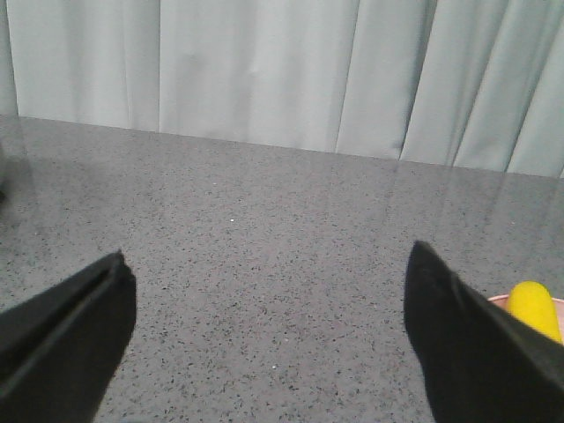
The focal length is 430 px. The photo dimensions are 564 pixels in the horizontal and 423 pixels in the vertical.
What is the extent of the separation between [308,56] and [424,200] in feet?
1.000

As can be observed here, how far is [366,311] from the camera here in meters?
0.405

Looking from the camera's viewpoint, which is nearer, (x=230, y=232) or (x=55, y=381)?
(x=55, y=381)

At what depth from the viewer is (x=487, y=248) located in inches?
20.98

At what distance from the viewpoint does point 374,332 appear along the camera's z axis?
1.251 ft

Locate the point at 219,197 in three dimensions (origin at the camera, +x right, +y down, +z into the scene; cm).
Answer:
(-8.6, 0.8, 58.8)

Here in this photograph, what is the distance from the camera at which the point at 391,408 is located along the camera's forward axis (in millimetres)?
314

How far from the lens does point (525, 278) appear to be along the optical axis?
0.479 m

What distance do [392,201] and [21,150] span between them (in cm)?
56.6

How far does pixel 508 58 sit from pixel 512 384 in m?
0.753

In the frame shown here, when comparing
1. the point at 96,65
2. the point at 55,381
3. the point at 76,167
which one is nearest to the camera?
the point at 55,381

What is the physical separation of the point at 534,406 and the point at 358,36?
70.3 centimetres

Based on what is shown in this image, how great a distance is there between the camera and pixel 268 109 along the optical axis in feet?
2.536

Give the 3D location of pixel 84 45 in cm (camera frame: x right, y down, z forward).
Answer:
(-33.9, -25.0, 74.4)

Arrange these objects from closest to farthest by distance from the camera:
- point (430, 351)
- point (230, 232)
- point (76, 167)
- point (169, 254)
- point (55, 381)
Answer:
point (55, 381), point (430, 351), point (169, 254), point (230, 232), point (76, 167)

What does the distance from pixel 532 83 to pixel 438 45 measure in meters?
0.182

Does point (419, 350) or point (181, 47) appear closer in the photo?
point (419, 350)

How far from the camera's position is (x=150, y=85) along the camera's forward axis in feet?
2.514

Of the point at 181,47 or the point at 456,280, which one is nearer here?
the point at 456,280

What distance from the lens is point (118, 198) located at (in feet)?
1.832

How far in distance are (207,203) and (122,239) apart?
127 mm

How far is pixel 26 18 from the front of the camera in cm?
72.9

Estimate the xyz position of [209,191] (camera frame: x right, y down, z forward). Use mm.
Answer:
(-102, 0, 601)
